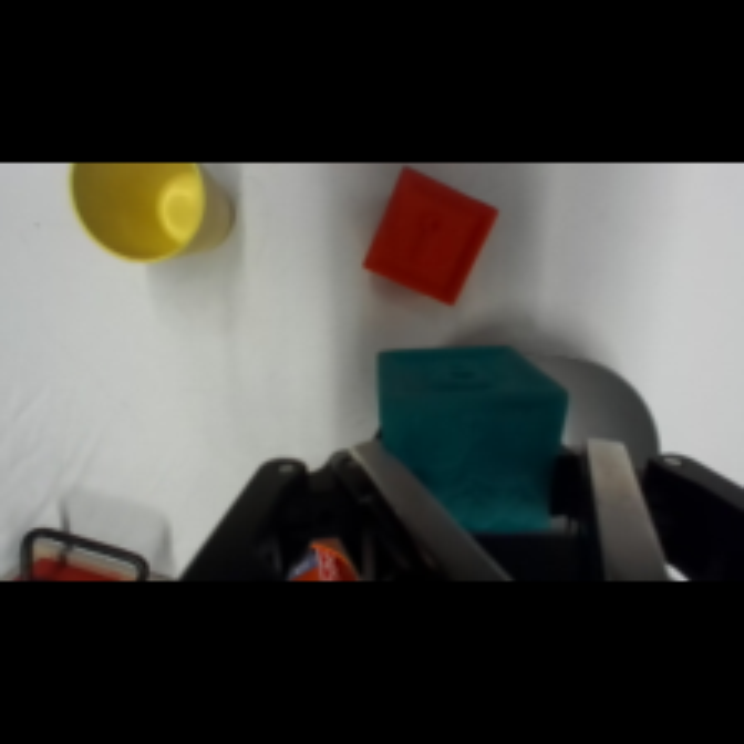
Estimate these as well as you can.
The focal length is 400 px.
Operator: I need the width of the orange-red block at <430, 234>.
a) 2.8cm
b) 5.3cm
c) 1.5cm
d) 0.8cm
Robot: b) 5.3cm
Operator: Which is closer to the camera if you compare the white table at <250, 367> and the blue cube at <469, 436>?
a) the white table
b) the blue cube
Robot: b) the blue cube
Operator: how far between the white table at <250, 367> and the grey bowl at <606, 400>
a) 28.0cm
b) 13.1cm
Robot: a) 28.0cm
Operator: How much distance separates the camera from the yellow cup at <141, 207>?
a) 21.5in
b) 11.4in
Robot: b) 11.4in
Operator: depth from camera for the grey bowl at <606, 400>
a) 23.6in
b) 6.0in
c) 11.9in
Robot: c) 11.9in
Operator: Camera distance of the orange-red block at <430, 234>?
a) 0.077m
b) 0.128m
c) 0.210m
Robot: c) 0.210m
